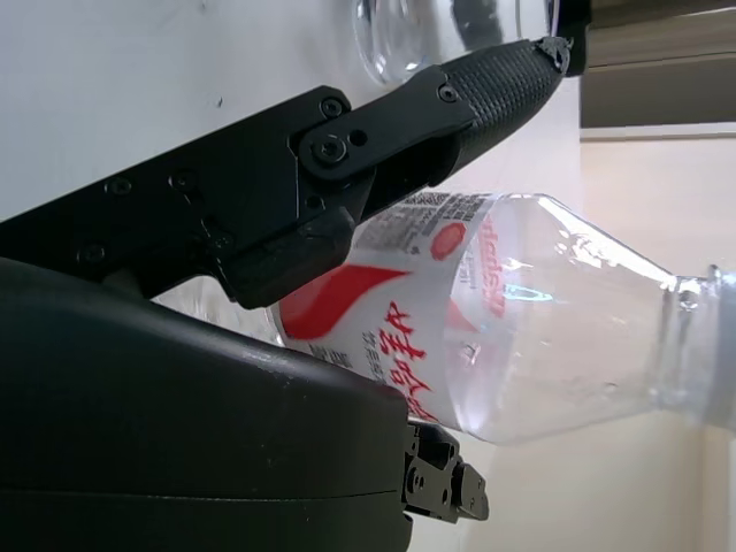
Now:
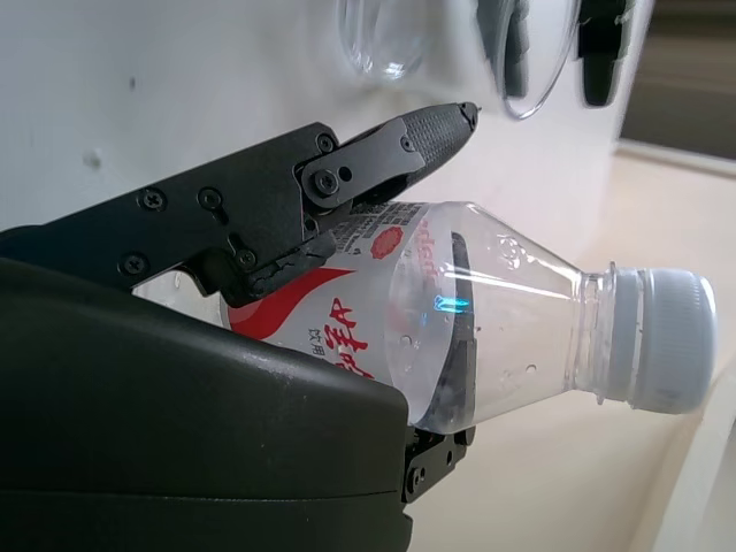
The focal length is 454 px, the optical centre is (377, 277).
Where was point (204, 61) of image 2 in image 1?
[263, 74]
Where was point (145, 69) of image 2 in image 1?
[222, 85]
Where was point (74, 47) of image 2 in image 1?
[171, 71]
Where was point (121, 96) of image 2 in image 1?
[207, 110]
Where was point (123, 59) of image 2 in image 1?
[205, 77]
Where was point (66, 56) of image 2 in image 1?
[166, 79]
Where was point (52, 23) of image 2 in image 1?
[155, 52]
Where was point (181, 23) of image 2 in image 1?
[243, 43]
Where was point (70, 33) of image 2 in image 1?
[167, 59]
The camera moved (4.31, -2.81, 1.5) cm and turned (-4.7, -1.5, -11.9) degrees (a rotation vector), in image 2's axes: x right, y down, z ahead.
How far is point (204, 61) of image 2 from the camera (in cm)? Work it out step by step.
Same point in image 1: (263, 74)
Lens distortion: small
Corrected for the turn = (263, 74) rotated by (4.7, 1.5, 11.9) degrees = (321, 10)
Parallax in x = 321 − 204 = 117 px
Pixels from centre = 321 − 377 = -56 px
Depth = (focal length × move right − pixels from centre × move ahead) ÷ parallax = (454 × 4.31 − (-56) × 1.5) ÷ 117 = (1956.74 − (-84)) ÷ 117 = 2040.74 ÷ 117 = 17.4 cm
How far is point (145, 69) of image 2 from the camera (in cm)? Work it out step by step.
Same point in image 1: (222, 85)
Lens distortion: small
Corrected for the turn = (222, 85) rotated by (4.7, 1.5, 11.9) degrees = (277, 13)
Parallax in x = 277 − 145 = 132 px
Pixels from centre = 277 − 377 = -100 px
Depth = (focal length × move right − pixels from centre × move ahead) ÷ parallax = (454 × 4.31 − (-100) × 1.5) ÷ 132 = (1956.74 − (-150)) ÷ 132 = 2106.74 ÷ 132 = 16.0 cm
